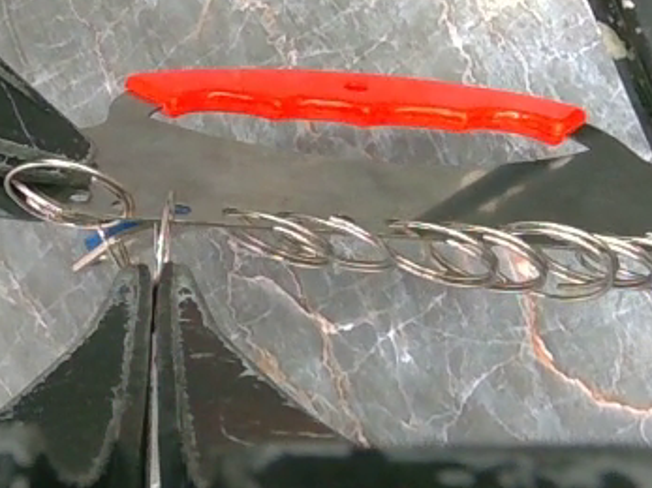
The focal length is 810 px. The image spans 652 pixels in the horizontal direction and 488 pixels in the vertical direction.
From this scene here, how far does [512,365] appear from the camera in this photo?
0.877 feet

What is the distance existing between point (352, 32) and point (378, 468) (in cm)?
24.8

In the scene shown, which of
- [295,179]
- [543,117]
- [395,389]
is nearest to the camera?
[295,179]

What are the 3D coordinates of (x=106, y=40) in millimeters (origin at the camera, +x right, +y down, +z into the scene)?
(-82, -76, 293)

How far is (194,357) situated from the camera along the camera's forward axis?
3.91 inches

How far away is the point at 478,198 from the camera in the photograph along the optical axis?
17.7cm

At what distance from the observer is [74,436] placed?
0.243 ft

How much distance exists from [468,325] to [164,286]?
15.6 cm

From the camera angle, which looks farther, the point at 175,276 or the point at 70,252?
the point at 70,252

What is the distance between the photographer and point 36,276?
309 millimetres

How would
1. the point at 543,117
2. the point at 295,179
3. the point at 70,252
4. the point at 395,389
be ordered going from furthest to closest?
the point at 70,252 → the point at 395,389 → the point at 543,117 → the point at 295,179

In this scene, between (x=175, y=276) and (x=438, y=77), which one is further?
(x=438, y=77)

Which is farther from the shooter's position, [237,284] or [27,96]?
[237,284]

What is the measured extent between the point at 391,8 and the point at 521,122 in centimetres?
7.6

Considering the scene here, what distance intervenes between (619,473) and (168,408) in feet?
0.19

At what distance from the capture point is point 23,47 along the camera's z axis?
302 millimetres

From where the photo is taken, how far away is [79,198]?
0.15m

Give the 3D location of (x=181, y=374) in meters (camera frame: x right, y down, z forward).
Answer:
(-0.017, 0.015, 0.093)

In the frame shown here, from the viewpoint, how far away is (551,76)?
25.7 centimetres

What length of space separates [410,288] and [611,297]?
0.188ft

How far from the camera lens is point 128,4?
11.40 inches

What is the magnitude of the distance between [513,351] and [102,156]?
15.4cm

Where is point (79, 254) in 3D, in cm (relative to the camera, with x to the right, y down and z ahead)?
(-9.4, 0.4, 30.3)
